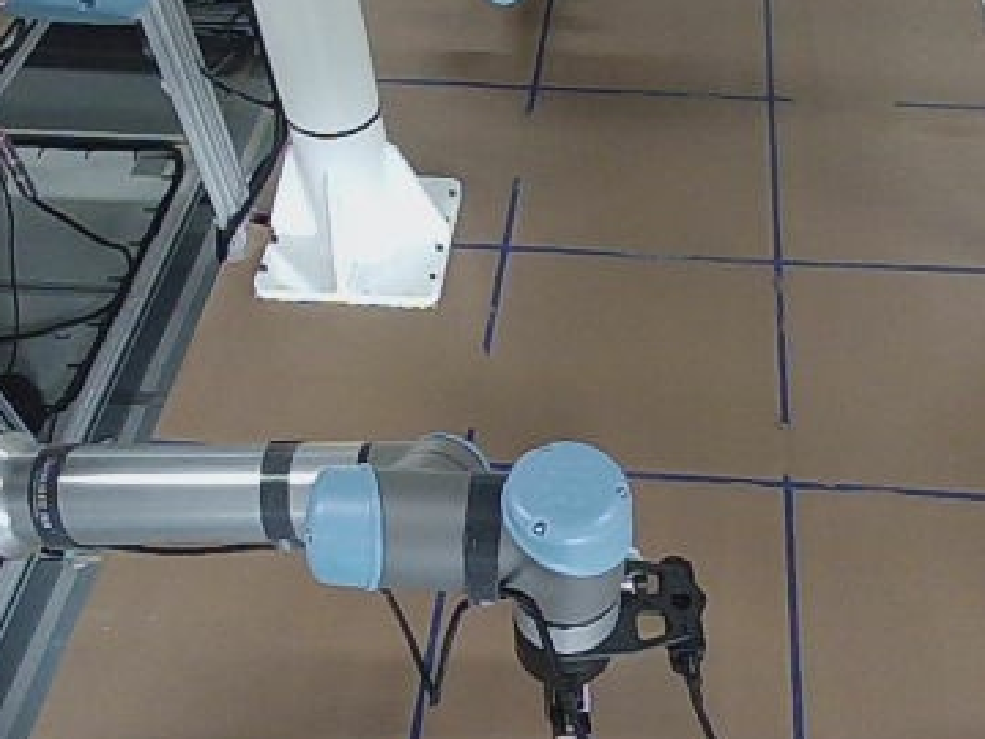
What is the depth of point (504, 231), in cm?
150.7
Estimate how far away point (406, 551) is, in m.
0.594
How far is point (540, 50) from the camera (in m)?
1.779
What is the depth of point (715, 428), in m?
1.291
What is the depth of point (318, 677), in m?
1.089
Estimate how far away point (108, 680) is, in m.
1.088
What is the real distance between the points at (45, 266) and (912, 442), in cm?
220.8
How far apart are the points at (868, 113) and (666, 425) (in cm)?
76.3
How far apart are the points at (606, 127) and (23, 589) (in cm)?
145.4
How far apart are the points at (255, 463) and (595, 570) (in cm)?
28.1
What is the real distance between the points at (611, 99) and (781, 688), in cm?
108.2
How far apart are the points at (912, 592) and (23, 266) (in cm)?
237.1
